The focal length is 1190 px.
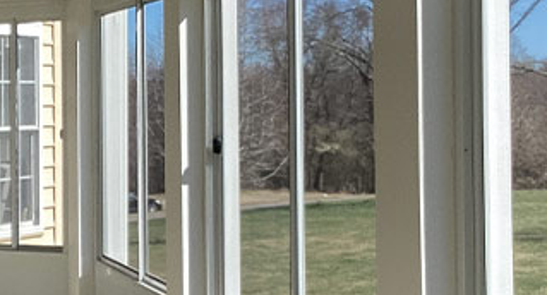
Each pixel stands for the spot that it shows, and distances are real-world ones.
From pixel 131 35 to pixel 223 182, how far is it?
1.85m

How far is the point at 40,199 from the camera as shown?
8056 millimetres

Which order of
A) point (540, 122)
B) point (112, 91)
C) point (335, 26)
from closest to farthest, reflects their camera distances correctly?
1. point (540, 122)
2. point (335, 26)
3. point (112, 91)

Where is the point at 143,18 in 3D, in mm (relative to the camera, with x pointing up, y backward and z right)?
(721, -6581, -726)

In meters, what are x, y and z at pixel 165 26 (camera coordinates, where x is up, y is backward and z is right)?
(0.57, -5.56, -0.51)

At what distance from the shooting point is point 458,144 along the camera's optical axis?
11.1 ft

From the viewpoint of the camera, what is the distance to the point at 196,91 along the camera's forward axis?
544 cm

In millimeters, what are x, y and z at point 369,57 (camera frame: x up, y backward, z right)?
(314, -4174, 332)

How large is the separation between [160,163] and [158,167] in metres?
0.03

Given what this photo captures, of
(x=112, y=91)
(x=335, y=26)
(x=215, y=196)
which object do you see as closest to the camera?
(x=335, y=26)

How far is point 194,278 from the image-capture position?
17.8 feet

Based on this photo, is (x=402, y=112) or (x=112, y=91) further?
(x=112, y=91)

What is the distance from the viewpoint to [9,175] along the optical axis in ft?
26.8

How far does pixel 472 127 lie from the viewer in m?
3.35

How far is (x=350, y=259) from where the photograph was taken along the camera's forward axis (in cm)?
426

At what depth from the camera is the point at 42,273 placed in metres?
8.00

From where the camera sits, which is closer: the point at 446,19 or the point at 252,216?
the point at 446,19

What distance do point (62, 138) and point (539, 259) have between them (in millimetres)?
5188

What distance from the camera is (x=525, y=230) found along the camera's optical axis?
10.4 ft

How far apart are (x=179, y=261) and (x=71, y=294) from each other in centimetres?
249

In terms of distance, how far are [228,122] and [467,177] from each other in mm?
2057

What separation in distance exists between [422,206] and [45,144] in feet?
16.7

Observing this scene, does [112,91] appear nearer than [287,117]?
No
